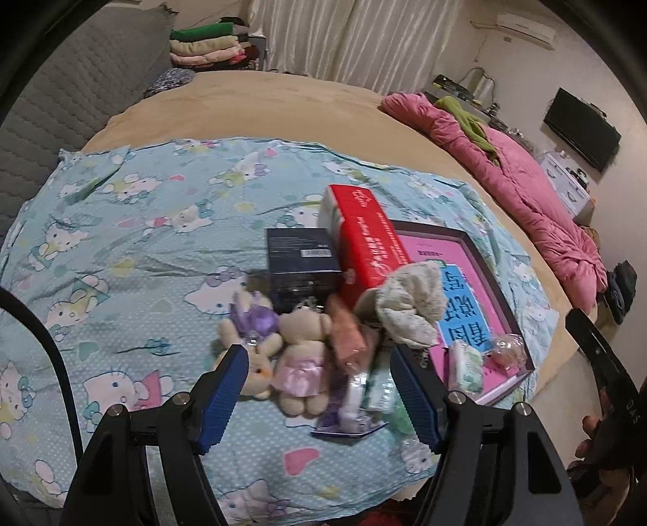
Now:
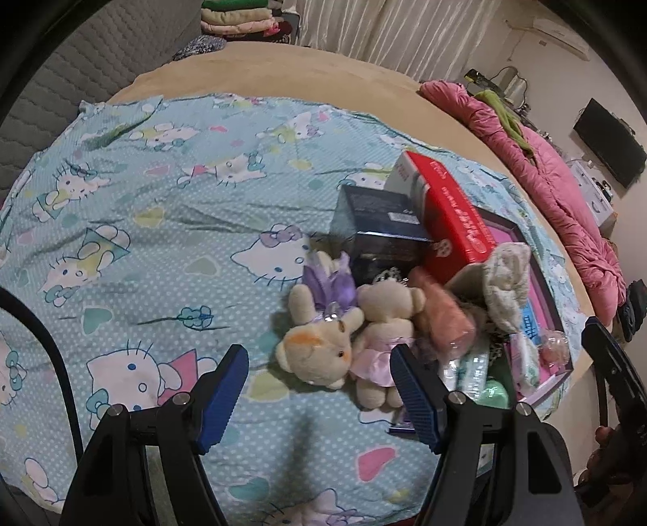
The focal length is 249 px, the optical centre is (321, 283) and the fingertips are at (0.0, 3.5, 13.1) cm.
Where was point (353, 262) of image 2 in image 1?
[276, 295]
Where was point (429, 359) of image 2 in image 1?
[342, 373]
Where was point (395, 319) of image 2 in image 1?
[307, 341]
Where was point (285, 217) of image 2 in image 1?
[227, 259]
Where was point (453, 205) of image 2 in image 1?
[365, 234]
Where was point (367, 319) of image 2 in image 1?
[286, 341]
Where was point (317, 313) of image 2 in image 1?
[241, 340]
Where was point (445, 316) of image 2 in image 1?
[343, 338]
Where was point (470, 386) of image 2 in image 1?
[379, 397]
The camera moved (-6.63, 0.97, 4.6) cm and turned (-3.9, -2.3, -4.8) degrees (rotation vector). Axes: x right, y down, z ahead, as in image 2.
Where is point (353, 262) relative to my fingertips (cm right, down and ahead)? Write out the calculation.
In image 1: (276, 295)
Lens distortion: small
Without the rotation = (276, 295) rotated by (3.9, 2.3, 4.8) degrees = (286, 275)
Shift in x = 286 - 353 = -67 px
Pixels from centre = 286 - 321 = -35 px
Depth = (focal length · move right - pixels from centre · move ahead) / shift = (249 · (-6.63) - (-35) · 4.6) / (-67) = (-1650.87 - (-161)) / (-67) = -1489.87 / (-67) = 22.2 cm
Right of the camera = (x - centre x) · depth / focal length = (353 - 321) · 22.2 / 249 = 2.9 cm
Down from the camera = (y - centre y) · depth / focal length = (262 - 283) · 22.2 / 249 = -1.9 cm
Offset = (right, down, depth) - fingertips = (2.9, -1.9, 22.2) - (0.0, 3.5, 13.1) = (2.9, -5.4, 9.1) cm
Between the fingers? no
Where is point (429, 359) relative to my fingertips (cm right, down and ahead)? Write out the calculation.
In image 1: (342, 373)
Lens distortion: too large to triangulate
Estimated depth ≈ 17.9 cm
Right of the camera ≈ 8.6 cm
Down from the camera ≈ 6.1 cm
Offset = (right, down, depth) - fingertips = (8.6, 6.1, 17.9) - (0.0, 3.5, 13.1) = (8.6, 2.6, 4.8) cm
Between the fingers? no
